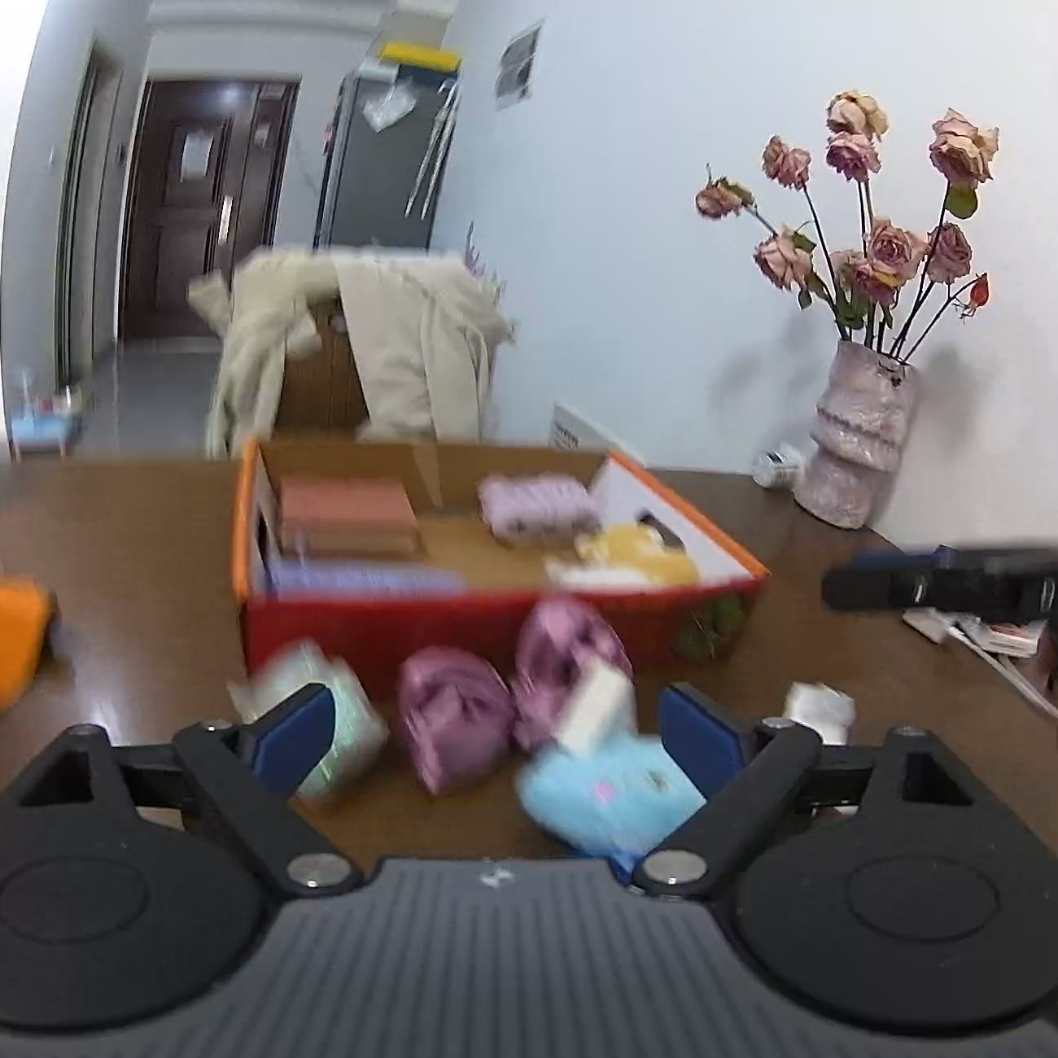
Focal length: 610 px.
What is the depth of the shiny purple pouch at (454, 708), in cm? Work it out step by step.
Actual size ≈ 6.5 cm
Opposite edges: (436, 648), (476, 776)
Size in the image = √((476 - 436)² + (776 - 648)²) = 134 px
Distance = focal length × actual size / size in the image = 610 × 6.5 / 134 = 29.6 cm
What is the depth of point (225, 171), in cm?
342.9
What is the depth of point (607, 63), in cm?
125.9
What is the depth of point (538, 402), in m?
1.74
